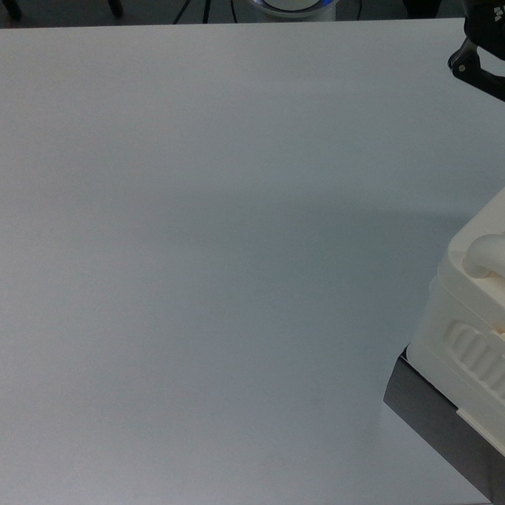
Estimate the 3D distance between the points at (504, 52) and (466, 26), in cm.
3.7
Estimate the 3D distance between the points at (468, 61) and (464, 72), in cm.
1.1
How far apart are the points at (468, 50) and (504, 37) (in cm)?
3.1
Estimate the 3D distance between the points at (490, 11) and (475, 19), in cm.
1.2
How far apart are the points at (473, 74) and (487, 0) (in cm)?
6.2
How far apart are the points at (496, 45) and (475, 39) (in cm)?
1.8
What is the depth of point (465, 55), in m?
0.501
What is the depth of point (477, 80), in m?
0.504
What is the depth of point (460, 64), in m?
0.497
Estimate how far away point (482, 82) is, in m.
0.504
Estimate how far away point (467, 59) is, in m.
0.503
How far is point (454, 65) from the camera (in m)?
0.497
